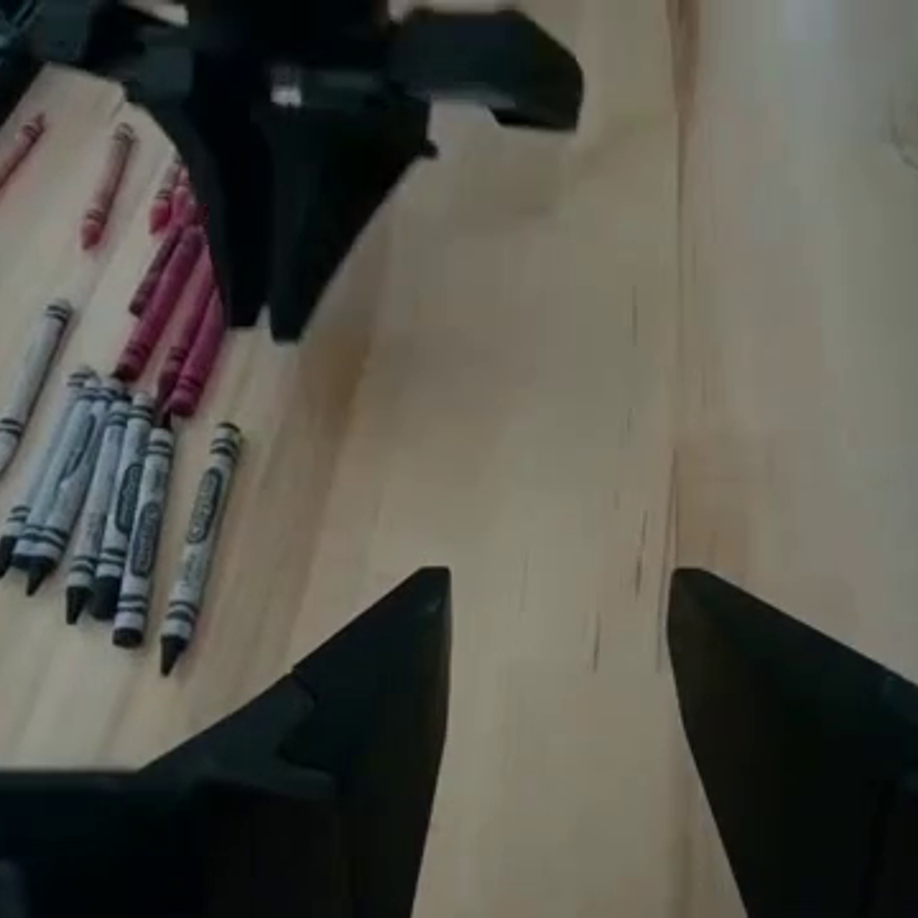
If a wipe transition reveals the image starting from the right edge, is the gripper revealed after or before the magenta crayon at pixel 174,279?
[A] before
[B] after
[A]
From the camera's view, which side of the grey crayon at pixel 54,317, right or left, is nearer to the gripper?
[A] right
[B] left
[A]
